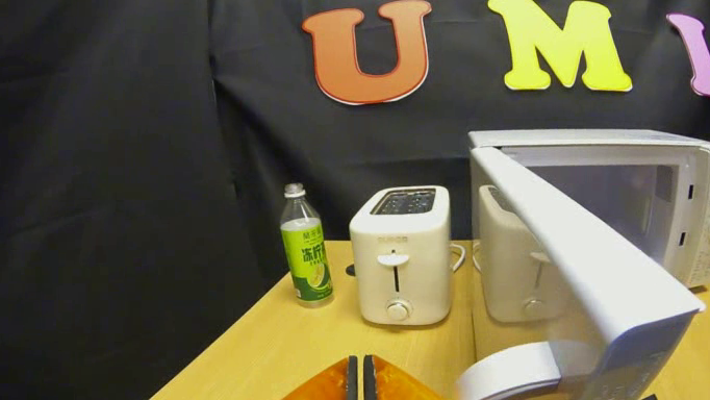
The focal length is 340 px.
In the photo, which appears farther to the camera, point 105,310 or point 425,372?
point 105,310

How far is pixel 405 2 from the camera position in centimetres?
64.5

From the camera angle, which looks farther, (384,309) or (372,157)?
(372,157)

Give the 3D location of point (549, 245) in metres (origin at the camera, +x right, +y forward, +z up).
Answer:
(0.076, 0.114, -0.020)

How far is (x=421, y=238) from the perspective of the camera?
0.362 m

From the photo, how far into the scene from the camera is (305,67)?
0.709 metres

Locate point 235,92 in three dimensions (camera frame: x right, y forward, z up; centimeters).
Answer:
(-28.8, 72.8, 29.5)

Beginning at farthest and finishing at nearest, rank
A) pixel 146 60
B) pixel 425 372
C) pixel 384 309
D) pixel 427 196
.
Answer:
pixel 146 60 > pixel 427 196 > pixel 384 309 > pixel 425 372

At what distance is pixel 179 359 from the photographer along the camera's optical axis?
627 mm

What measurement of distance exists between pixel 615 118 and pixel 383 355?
0.778 metres

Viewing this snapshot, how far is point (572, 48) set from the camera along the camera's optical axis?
0.592 meters

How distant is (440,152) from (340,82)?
0.286 m

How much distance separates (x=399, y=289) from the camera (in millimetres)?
382

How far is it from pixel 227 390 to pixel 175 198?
1.633 ft

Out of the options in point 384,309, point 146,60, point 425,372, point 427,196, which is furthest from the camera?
point 146,60

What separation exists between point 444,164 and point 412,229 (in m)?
0.395

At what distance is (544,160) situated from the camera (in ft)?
1.081

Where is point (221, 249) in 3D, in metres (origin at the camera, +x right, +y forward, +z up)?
(-0.320, 0.741, -0.131)

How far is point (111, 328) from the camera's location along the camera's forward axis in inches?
20.08

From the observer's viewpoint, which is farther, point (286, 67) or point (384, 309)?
point (286, 67)

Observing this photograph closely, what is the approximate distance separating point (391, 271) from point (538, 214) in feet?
0.839

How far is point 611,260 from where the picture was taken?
9.0 cm

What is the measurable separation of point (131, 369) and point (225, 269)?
1.224 feet
